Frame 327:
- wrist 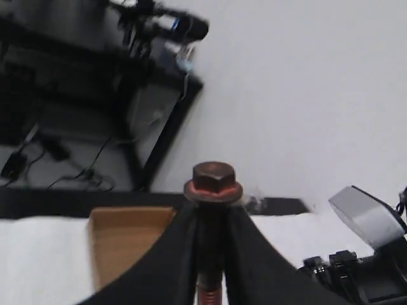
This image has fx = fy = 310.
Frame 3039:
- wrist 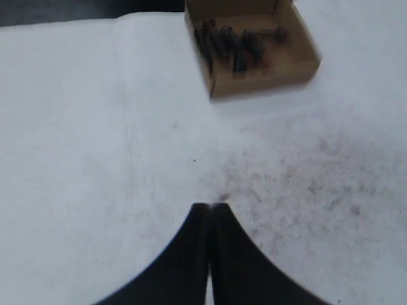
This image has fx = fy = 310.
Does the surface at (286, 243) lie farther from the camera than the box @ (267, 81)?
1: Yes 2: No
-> 2
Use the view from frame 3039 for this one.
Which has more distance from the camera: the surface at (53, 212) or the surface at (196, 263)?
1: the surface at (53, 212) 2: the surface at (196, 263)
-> 1
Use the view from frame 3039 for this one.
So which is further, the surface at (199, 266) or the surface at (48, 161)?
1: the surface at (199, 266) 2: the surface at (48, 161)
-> 2
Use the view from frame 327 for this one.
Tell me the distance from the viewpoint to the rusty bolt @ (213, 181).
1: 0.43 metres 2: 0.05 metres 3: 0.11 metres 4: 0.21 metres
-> 3
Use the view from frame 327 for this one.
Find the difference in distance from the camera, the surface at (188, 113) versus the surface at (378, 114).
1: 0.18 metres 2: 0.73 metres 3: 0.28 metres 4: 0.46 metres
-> 2
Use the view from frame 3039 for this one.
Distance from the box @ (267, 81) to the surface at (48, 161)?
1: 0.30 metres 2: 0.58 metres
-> 1
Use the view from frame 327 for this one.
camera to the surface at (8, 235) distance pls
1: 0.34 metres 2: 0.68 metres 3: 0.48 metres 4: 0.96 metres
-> 3
